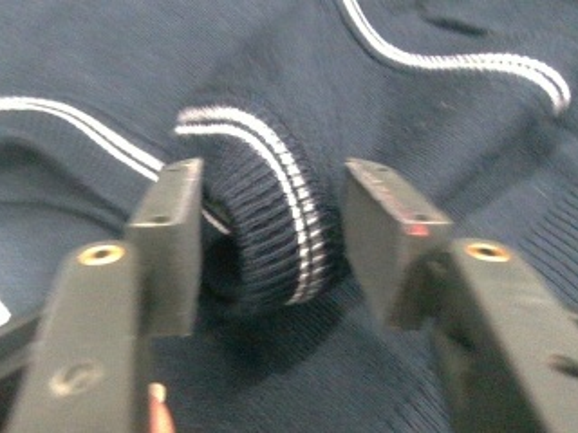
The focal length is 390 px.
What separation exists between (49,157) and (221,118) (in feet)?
0.179

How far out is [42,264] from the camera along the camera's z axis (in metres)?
0.108

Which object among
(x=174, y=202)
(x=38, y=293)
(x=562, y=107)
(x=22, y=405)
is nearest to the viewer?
(x=22, y=405)

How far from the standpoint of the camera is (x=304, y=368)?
0.122 meters

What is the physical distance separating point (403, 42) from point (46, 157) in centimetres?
15.3

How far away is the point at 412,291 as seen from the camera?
8.5cm

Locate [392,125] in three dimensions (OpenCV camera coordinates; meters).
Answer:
(0.041, -0.036, 0.161)

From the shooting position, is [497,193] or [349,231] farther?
[497,193]

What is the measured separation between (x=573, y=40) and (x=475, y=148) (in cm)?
8.6

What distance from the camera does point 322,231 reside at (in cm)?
10.9

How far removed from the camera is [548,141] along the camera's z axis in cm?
17.4

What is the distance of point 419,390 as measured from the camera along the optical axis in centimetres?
11.9

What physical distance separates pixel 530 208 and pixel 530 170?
0.019 m

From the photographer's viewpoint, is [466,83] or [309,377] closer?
[309,377]

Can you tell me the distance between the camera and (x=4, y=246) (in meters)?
0.109

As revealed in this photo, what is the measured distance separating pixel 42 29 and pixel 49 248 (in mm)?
96

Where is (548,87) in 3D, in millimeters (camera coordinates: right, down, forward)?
(102, -51, 164)

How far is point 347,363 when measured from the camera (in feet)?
0.404

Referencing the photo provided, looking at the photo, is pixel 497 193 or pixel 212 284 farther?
pixel 497 193

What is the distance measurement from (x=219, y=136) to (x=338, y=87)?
67 millimetres

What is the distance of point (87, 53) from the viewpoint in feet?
0.476

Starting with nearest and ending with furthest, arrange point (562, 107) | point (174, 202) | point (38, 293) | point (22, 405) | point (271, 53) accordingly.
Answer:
1. point (22, 405)
2. point (174, 202)
3. point (38, 293)
4. point (271, 53)
5. point (562, 107)

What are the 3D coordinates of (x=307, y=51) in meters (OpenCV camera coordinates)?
(0.007, -0.066, 0.158)
